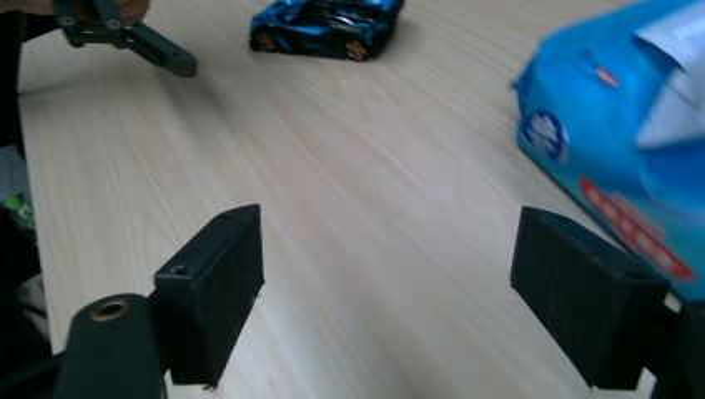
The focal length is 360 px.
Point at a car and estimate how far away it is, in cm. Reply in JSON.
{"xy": [328, 25], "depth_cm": 30.8}
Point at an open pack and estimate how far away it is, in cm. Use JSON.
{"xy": [614, 125], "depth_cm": 16.7}
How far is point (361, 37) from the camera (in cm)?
29.7
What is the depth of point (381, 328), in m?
0.18
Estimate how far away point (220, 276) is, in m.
0.07
